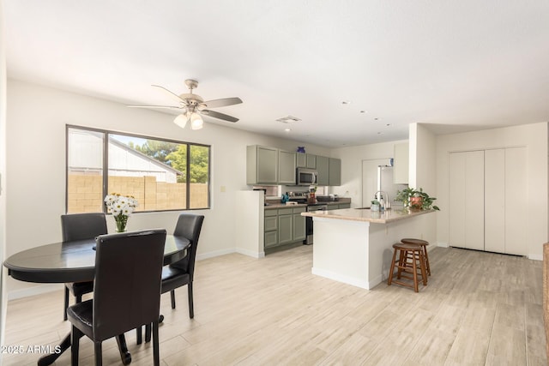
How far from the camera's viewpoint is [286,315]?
2.60m

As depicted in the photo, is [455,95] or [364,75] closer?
[364,75]

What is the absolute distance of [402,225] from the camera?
419cm

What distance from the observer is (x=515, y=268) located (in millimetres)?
4152

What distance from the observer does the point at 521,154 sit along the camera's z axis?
486 centimetres

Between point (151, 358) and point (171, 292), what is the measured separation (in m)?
0.69

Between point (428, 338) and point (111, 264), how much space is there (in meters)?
2.52

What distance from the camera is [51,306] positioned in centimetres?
278

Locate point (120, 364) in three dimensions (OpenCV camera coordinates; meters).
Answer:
(-1.12, 1.32, 1.89)

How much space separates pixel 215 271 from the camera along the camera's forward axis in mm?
3963

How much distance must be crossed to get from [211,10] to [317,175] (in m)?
5.17

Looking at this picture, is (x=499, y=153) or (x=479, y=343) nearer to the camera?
(x=479, y=343)

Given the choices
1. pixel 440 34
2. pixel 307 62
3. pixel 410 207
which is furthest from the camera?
pixel 410 207

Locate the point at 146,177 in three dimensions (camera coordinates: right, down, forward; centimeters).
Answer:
(-200, -8, 405)

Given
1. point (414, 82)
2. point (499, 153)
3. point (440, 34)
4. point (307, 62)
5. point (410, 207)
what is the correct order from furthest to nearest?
1. point (499, 153)
2. point (410, 207)
3. point (414, 82)
4. point (307, 62)
5. point (440, 34)

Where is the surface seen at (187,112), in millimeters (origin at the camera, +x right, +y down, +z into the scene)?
(-940, -760, 2814)

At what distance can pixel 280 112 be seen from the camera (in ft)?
13.4

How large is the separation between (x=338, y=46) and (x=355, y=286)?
110 inches

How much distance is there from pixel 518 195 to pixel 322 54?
16.5 ft

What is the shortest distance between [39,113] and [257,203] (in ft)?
10.6

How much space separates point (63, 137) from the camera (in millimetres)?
3242

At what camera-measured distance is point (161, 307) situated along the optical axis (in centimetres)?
277

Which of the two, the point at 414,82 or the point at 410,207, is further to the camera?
the point at 410,207
